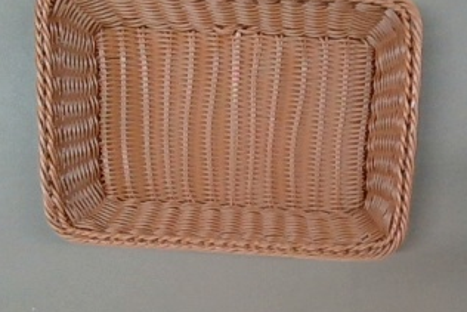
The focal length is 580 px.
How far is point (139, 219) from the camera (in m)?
0.570
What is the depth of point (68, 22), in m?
0.534
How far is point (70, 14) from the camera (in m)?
0.530
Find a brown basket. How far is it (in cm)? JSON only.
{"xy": [225, 114], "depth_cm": 58.0}
